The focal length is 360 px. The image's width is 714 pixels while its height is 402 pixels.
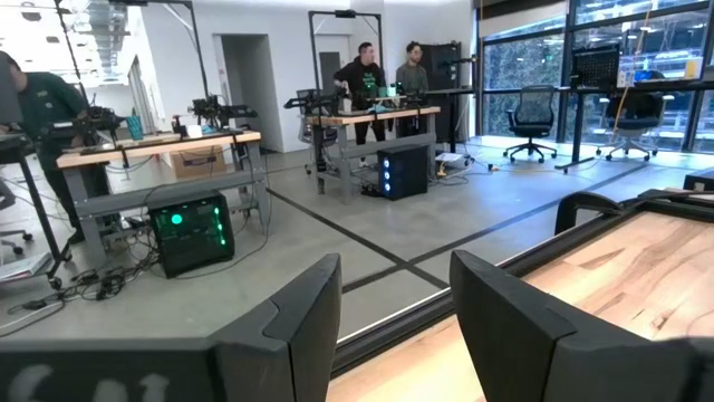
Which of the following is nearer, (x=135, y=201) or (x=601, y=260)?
(x=601, y=260)

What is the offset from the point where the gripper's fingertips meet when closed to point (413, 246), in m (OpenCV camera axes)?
(0.362, 0.275, 2.454)

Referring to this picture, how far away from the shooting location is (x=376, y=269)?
2281 millimetres

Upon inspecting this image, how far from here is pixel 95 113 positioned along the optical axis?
2.577 metres

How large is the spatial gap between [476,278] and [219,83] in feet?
19.649

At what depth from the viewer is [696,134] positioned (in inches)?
157.15

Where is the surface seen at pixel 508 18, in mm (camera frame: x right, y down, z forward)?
(2070, -2613, 5031)

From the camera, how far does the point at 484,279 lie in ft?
0.274

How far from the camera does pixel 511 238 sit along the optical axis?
2.528m

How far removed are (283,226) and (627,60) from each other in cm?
365.0

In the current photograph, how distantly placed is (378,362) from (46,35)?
17.850ft

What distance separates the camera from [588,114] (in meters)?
4.607

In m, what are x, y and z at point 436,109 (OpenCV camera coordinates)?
(0.748, -0.930, 3.553)

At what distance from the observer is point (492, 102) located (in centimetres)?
548.7

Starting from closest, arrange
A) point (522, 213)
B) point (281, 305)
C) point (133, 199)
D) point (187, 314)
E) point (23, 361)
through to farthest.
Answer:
1. point (23, 361)
2. point (281, 305)
3. point (187, 314)
4. point (133, 199)
5. point (522, 213)

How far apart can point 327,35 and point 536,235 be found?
4.472 metres

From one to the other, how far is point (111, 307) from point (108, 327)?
0.745ft

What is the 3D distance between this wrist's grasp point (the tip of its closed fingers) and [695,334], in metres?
0.424

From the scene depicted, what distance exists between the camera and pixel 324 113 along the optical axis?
3.697 m

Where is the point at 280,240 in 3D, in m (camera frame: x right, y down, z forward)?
(-0.638, 0.286, 2.879)

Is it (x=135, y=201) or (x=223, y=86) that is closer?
(x=135, y=201)

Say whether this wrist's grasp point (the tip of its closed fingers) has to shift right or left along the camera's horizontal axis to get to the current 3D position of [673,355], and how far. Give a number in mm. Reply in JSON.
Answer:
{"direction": "right", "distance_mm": 23}

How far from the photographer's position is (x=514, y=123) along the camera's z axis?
4946 millimetres

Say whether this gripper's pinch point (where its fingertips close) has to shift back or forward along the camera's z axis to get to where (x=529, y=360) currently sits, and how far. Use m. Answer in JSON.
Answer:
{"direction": "back", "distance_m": 0.045}

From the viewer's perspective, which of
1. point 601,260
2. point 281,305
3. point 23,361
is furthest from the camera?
point 601,260

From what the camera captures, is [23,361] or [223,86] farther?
[223,86]

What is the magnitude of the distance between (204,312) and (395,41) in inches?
179.69
